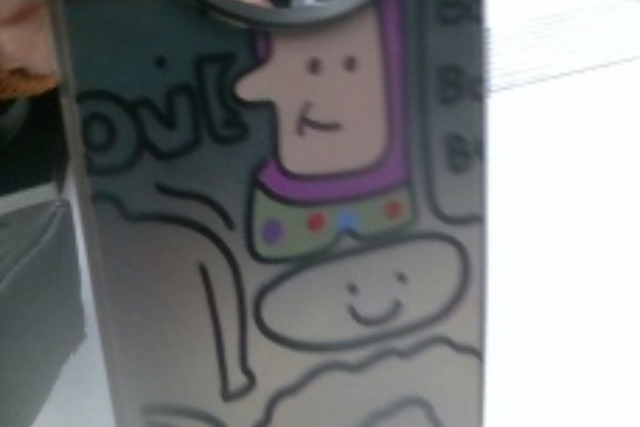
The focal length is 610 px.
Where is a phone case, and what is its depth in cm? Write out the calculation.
Position in the image: (279, 141)
Endpoints: (79, 184), (480, 170)
Apparent size = sqrt((480 - 79)^2 + (184 - 170)^2) = 401 px
True size: about 6.4 cm
Depth = focal length * true size / apparent size = 610 * 6.4 / 401 = 9.7 cm
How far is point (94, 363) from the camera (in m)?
0.23
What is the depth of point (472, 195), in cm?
10.3
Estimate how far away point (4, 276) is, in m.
0.09
